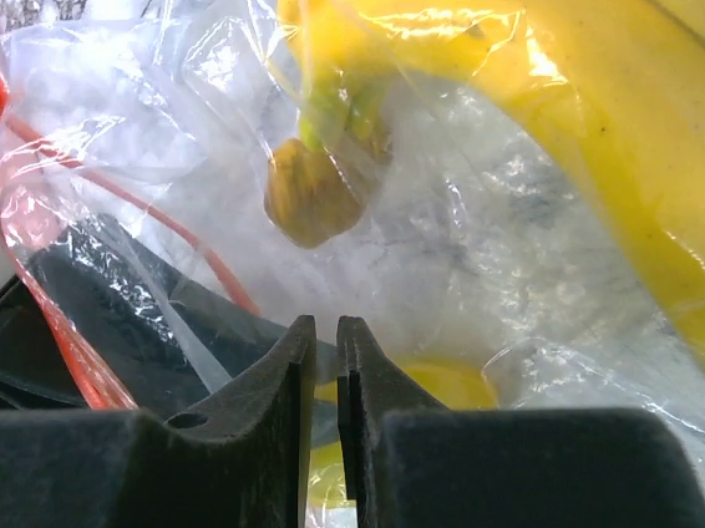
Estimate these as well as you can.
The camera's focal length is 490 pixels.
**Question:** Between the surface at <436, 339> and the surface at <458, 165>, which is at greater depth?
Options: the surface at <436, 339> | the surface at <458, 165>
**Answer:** the surface at <436, 339>

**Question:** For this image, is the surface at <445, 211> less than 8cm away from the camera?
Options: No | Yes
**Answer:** No

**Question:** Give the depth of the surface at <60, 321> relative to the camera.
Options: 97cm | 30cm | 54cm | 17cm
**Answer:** 17cm

